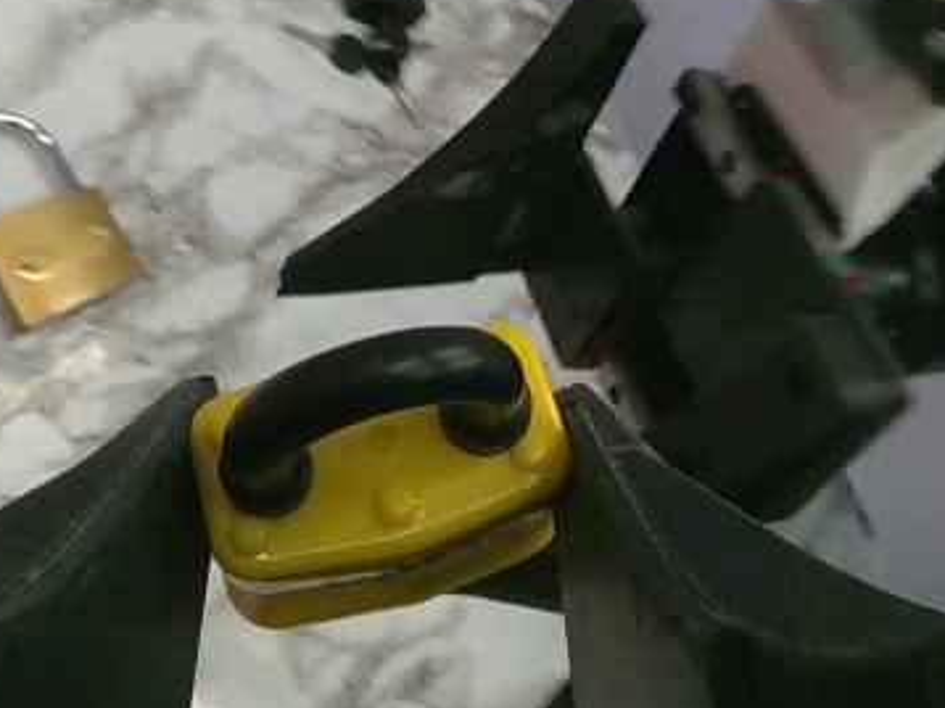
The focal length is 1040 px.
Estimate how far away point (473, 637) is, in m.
0.573
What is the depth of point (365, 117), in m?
0.659
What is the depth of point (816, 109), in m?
0.221
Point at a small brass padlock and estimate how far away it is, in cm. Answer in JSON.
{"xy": [59, 254], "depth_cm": 46.9}
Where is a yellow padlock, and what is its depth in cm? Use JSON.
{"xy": [386, 474], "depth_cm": 11.7}
